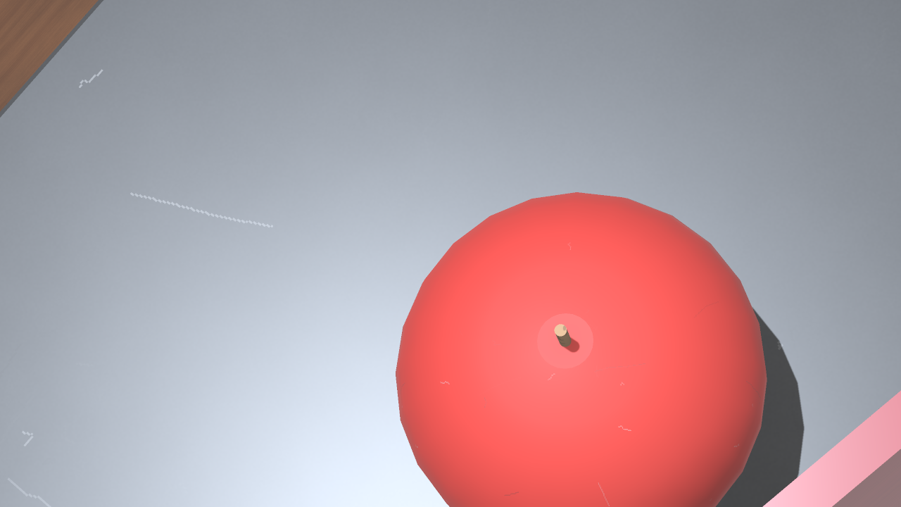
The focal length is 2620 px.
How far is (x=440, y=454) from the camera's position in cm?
55.3

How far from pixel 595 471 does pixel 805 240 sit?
0.10 meters

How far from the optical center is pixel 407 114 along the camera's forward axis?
2.076 ft

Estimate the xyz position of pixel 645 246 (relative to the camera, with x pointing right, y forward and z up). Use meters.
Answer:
(0.041, 0.549, 0.002)

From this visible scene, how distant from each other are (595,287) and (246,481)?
0.12m

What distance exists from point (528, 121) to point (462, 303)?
91 millimetres

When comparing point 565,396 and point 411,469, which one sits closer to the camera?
point 565,396

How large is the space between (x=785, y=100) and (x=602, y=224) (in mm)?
89

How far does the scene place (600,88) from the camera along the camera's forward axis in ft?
2.06

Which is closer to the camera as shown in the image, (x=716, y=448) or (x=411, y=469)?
(x=716, y=448)

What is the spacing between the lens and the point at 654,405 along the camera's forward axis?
537 millimetres

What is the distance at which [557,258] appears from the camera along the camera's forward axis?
54.5 centimetres

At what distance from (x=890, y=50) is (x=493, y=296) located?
5.28 inches

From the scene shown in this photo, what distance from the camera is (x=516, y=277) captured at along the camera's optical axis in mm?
545

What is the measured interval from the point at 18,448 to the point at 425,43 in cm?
13.8

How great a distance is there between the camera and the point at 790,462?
0.60 metres

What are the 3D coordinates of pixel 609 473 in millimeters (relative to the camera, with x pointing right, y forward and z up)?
(33, 538, -45)

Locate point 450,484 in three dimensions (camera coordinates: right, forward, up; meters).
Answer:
(0.000, 0.555, -0.049)

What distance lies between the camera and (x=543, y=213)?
0.56m

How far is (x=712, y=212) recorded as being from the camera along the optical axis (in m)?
0.62
